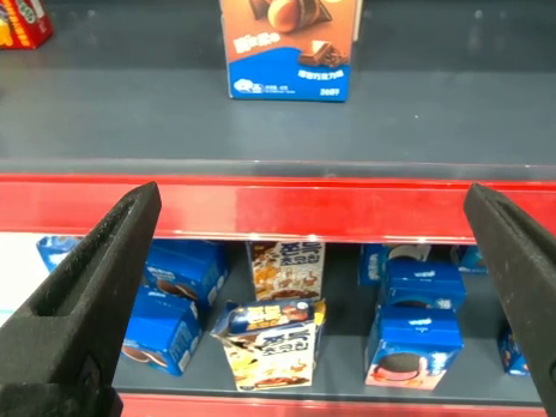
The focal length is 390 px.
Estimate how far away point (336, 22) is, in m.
0.240
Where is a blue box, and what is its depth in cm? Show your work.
Location: (291, 46)
Edges: (225, 49), (351, 49)
Apparent size = 351 - 225 = 126 px
Actual size ≈ 8.1 cm
Distance = focal length * actual size / apparent size = 390 * 8.1 / 126 = 25.1 cm
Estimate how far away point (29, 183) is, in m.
0.228
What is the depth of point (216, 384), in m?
0.512
